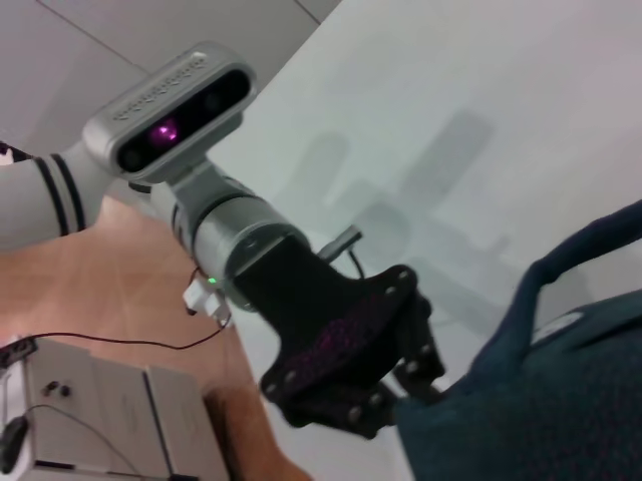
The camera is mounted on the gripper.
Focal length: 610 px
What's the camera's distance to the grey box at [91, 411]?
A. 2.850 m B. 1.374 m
B.
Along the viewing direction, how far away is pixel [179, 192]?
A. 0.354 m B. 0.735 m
A.
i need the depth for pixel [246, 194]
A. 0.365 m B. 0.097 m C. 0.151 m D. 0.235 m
A.
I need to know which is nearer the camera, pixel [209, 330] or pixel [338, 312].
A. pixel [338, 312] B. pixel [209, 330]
A.
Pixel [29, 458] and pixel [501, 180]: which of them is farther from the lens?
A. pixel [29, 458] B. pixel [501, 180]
A.
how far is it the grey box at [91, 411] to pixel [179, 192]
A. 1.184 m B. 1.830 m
A.
